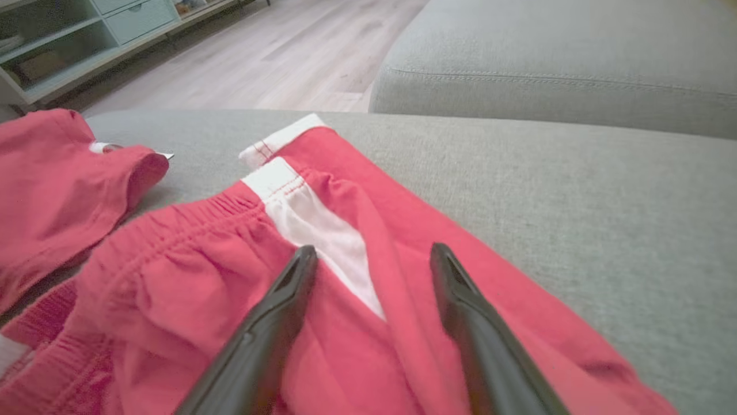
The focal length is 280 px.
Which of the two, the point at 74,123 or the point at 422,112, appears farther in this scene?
the point at 422,112

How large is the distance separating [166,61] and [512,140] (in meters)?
2.297

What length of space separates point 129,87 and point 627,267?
219.9 centimetres

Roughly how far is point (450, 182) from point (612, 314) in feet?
0.329

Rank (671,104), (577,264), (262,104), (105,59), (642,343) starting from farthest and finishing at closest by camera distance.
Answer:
(105,59) → (262,104) → (671,104) → (577,264) → (642,343)

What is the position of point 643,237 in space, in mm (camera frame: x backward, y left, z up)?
(-130, -130, -3)

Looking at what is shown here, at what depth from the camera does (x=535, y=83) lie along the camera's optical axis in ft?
1.156

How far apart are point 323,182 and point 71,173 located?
0.636ft

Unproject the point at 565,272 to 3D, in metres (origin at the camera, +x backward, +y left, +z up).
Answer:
(-0.123, -0.086, -0.018)

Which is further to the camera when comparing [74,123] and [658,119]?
[658,119]

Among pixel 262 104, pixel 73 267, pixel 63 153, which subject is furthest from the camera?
pixel 262 104

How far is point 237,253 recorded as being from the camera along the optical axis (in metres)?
0.101

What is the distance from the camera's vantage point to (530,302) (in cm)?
9.8

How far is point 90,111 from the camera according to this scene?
4.583ft

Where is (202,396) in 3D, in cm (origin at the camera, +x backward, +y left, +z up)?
(-5.6, 3.3, -3.3)

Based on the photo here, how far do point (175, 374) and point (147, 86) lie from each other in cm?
198.6

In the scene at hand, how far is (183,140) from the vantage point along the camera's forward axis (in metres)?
0.262

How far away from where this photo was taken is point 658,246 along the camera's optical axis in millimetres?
126

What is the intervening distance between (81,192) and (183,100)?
1.422 m

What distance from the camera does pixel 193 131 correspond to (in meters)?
0.273

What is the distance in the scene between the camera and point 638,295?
0.112 m

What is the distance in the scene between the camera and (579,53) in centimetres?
33.7

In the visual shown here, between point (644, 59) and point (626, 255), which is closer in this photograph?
point (626, 255)
